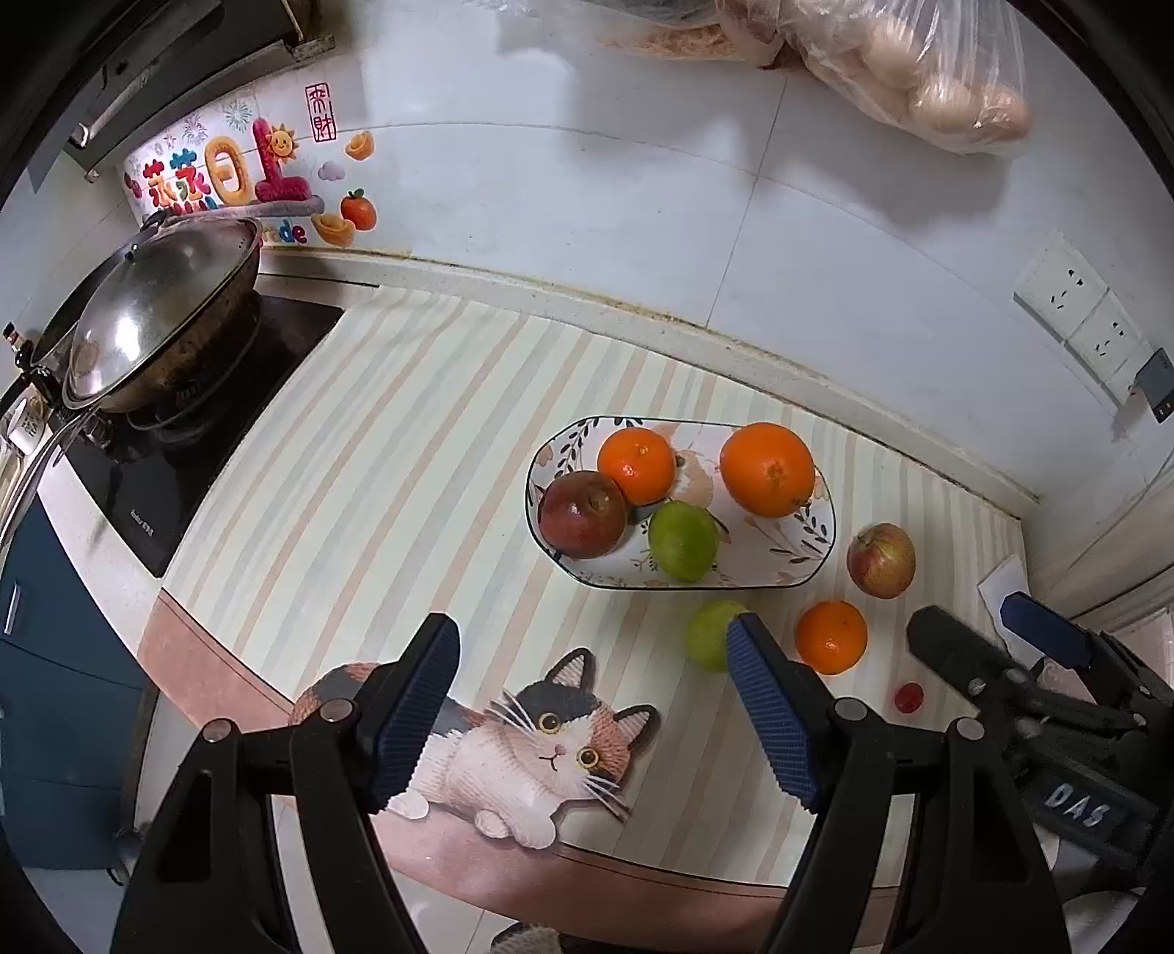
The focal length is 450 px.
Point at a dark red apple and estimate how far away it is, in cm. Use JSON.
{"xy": [585, 508], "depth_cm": 31.2}
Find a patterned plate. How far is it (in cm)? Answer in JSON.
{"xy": [760, 551], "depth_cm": 37.1}
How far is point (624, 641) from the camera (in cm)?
33.6
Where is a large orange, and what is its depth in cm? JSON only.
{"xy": [768, 468], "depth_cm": 33.3}
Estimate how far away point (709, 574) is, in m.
0.35
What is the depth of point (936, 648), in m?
0.11
